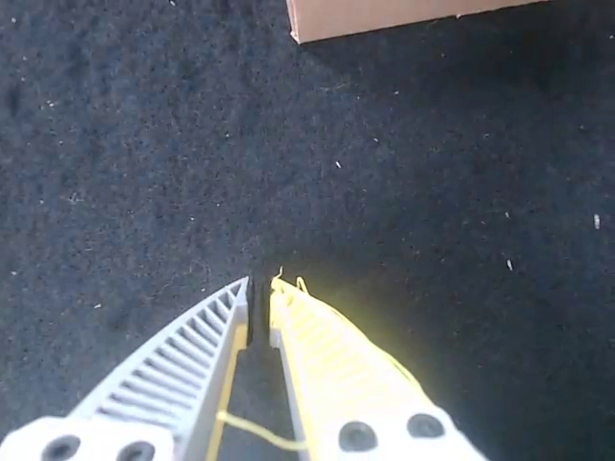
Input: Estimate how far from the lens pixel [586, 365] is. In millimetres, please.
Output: It's roughly 141 mm from the lens.
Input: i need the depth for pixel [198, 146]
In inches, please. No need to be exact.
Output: That's 6 in.
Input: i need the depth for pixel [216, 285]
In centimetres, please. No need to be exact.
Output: 15 cm or so.
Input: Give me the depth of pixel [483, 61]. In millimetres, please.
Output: Estimated at 154 mm.
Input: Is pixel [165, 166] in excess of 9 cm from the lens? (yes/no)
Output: Yes
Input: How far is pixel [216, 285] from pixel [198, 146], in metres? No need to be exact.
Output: Around 0.05 m.
